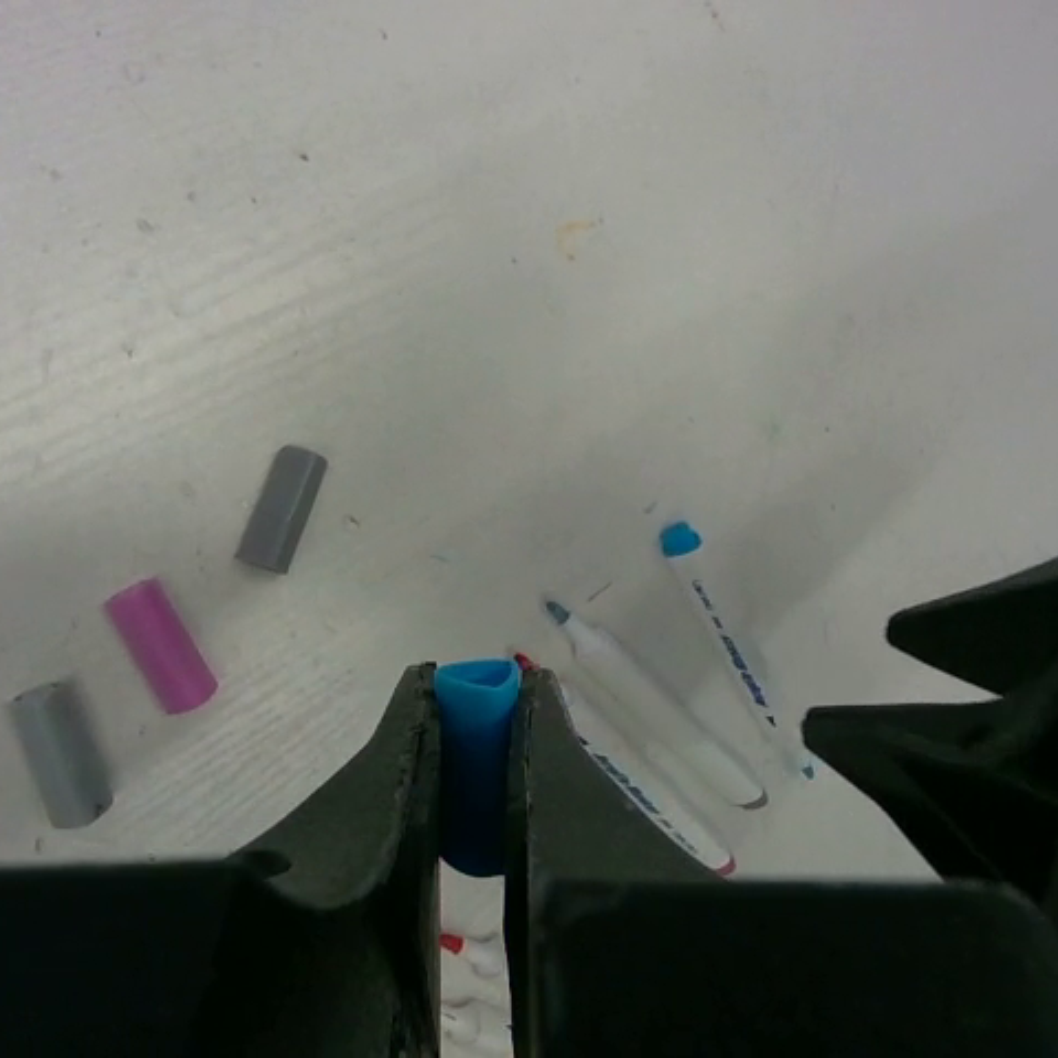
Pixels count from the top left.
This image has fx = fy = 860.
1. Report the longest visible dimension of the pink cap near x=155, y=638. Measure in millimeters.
In real life, the pink cap near x=155, y=638 is about 31 mm long.
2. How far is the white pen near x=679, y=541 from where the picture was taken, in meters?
The white pen near x=679, y=541 has a depth from the camera of 0.28 m.
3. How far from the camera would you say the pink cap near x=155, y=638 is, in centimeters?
The pink cap near x=155, y=638 lies at roughly 20 cm from the camera.
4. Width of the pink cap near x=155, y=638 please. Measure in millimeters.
Edge to edge, the pink cap near x=155, y=638 spans 14 mm.
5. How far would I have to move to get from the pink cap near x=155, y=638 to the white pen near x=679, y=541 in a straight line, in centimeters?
A string stretched from the pink cap near x=155, y=638 to the white pen near x=679, y=541 would measure 16 cm.
